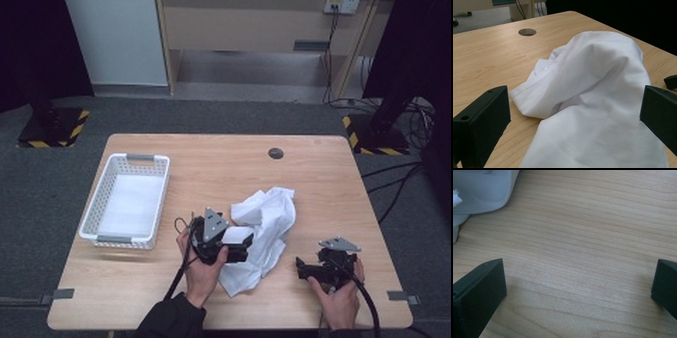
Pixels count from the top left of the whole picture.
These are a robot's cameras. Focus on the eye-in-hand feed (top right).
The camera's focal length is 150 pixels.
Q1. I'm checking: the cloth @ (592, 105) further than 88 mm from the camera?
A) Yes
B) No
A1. A)

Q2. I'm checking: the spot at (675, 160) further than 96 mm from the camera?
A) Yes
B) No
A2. A)

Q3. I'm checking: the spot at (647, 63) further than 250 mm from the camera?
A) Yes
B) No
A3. A)

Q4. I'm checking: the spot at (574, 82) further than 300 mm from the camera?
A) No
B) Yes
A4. A)

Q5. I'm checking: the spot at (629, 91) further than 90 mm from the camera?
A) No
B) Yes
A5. B)

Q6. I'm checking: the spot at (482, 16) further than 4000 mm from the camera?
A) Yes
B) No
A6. B)

